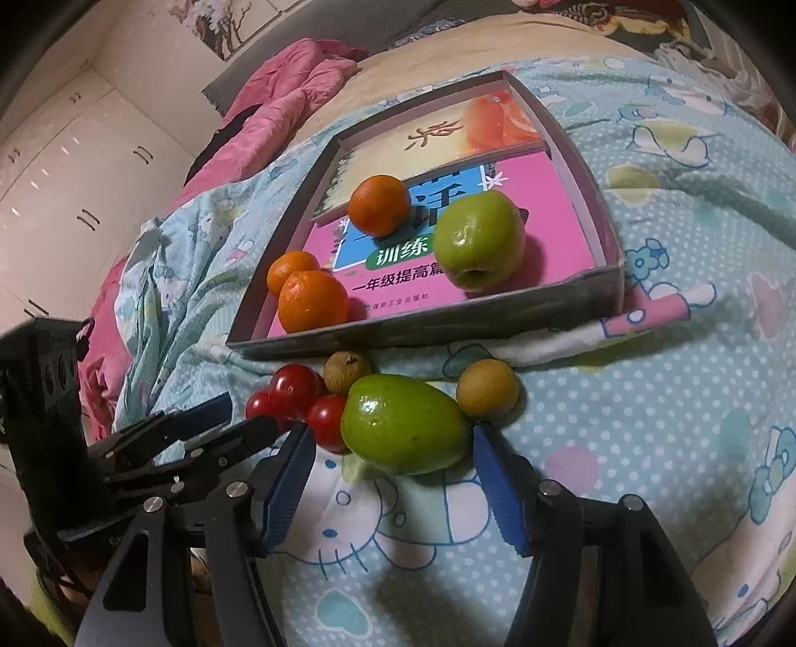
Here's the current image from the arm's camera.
1. Does a 0.083 metres opening suffice to grasp the green fruit at (x=399, y=423) across its width? Reply YES or NO.
YES.
2. distance camera the green fruit at (x=399, y=423)
[m] Digits only.
0.107
